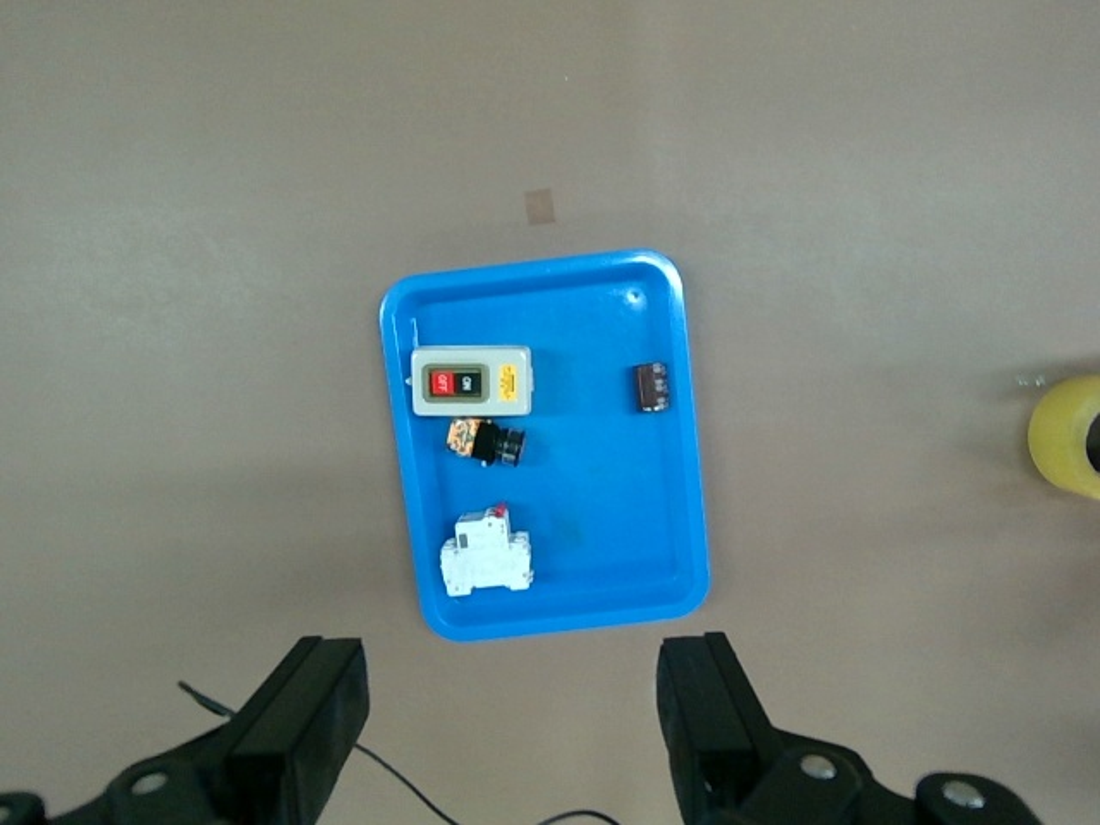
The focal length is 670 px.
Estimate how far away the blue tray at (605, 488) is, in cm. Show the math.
True size ≈ 32.7 cm
Edge pixels: (525, 264), (568, 629)
Apparent size = √((568 - 525)² + (629 - 264)²) = 368 px
Distance from the camera = focal length × true size / apparent size = 670 × 32.7 / 368 = 59.5 cm
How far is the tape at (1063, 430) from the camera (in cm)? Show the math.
True size ≈ 9.6 cm
Edge pixels: (1063, 382), (1063, 488)
Apparent size = 488 - 382 = 106 px
Distance from the camera = focal length × true size / apparent size = 670 × 9.6 / 106 = 60.7 cm
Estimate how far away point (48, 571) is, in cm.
63.4
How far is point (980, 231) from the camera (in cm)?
59.2
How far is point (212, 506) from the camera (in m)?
0.625
